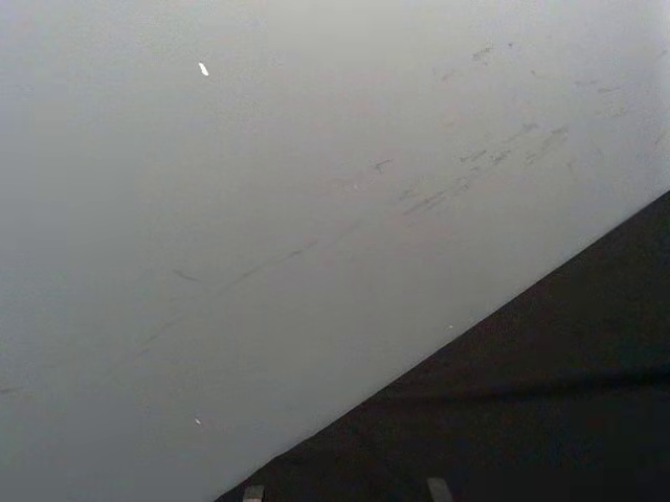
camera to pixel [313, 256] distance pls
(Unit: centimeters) 38.3 cm, roughly.
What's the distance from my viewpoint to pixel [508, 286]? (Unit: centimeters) About 46.1 cm from the camera.
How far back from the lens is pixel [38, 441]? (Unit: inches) The camera is 12.5 in from pixel [38, 441].
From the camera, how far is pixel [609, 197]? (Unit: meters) Looks like 0.504 m.
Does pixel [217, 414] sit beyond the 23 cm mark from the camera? yep
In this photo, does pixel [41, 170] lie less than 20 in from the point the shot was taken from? yep
